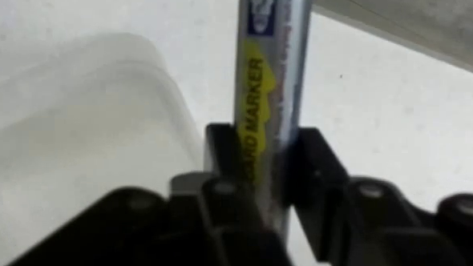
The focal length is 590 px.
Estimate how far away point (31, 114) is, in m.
0.279
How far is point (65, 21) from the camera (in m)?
0.264
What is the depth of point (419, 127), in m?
0.295
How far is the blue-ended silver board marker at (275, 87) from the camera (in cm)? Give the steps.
Physical size ≈ 1.7 cm
Edges: (236, 86), (300, 89)
Size in the image = √((300 − 236)² + (89 − 86)²) = 64 px
Distance = focal length × physical size ÷ size in the image = 590 × 1.7 ÷ 64 = 15.7 cm
